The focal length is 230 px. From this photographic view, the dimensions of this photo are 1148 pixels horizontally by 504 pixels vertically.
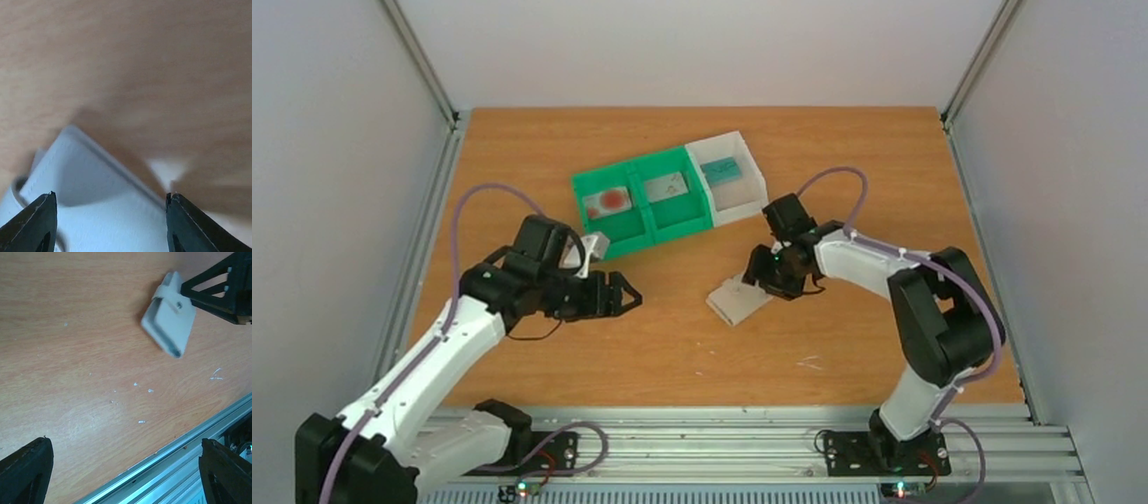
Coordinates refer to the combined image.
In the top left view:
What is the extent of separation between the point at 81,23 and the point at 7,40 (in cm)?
4.0

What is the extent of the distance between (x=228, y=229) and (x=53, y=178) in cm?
7.9

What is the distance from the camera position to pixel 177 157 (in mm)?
93

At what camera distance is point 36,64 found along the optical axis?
0.101 m

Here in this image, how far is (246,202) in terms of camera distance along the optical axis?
90mm

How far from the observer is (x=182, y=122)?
0.288 ft

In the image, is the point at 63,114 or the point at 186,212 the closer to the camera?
the point at 186,212

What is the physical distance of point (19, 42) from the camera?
10.0 cm

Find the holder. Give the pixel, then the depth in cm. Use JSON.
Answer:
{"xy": [100, 225], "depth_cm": 10.8}

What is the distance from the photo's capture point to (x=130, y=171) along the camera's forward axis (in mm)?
103

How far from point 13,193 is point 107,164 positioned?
0.173 ft

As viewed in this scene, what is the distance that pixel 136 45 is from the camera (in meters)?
0.084

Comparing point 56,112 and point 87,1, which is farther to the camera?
point 56,112

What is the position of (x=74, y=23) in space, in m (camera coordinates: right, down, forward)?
(-0.020, -0.040, 0.089)

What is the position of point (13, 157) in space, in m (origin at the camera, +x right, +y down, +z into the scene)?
(-0.065, 0.018, 0.127)

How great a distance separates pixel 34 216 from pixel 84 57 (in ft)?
0.203

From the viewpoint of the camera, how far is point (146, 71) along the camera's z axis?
86 millimetres

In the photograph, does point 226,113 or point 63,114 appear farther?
point 63,114
